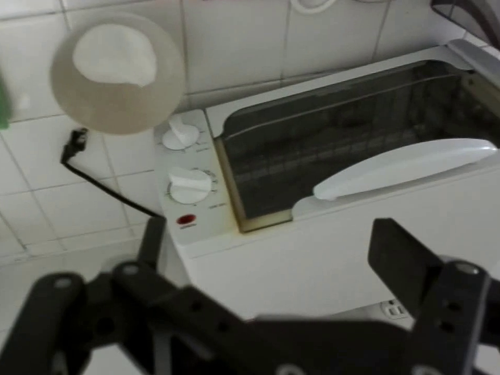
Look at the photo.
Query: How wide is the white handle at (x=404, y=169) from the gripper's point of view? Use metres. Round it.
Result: 0.03 m
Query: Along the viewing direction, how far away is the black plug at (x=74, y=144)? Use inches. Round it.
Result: 18 in
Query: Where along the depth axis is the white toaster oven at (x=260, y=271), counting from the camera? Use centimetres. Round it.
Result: 37 cm
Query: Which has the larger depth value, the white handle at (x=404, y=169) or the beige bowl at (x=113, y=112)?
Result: the beige bowl
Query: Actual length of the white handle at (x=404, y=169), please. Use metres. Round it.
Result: 0.15 m
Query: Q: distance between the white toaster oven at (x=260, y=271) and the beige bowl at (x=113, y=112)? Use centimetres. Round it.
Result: 22 cm
